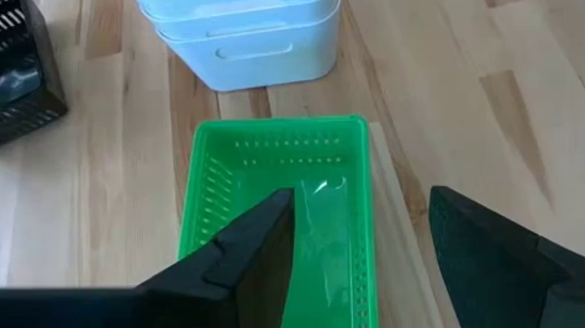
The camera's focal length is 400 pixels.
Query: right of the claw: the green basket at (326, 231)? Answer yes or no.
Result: no
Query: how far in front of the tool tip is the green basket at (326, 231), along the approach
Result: around 15.8 cm
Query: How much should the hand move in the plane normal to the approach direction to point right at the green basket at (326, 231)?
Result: left by 1.4 cm, down by 11.0 cm
